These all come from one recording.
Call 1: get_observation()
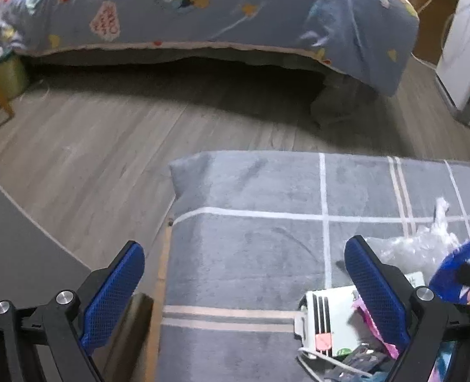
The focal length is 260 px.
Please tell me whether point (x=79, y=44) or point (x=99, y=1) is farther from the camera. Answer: Of the pair point (x=79, y=44) and point (x=99, y=1), the one farther out is point (x=79, y=44).
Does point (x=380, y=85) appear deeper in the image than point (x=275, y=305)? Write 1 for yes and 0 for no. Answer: 1
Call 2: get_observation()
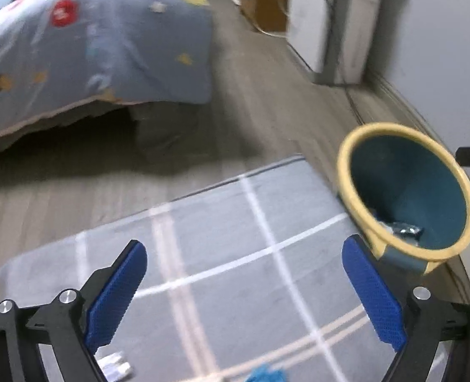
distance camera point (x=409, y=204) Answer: Point (x=409, y=204) is at a depth of 18.1 in.
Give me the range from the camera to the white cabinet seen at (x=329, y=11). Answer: The depth of the white cabinet seen at (x=329, y=11) is 27.3 in.
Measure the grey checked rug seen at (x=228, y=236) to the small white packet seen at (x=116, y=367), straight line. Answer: Measured point to point, the grey checked rug seen at (x=228, y=236) and the small white packet seen at (x=116, y=367) are 8.5 in apart.
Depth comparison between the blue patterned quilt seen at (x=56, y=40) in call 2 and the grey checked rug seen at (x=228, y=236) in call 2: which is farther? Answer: Of the blue patterned quilt seen at (x=56, y=40) in call 2 and the grey checked rug seen at (x=228, y=236) in call 2, the more distant from the viewpoint is the blue patterned quilt.
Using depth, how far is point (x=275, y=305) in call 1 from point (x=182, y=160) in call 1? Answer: The straight-line distance between point (x=275, y=305) in call 1 and point (x=182, y=160) in call 1 is 9.5 in.
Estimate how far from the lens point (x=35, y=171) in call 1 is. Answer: Measured from the camera, point (x=35, y=171) in call 1 is 25.8 in away.
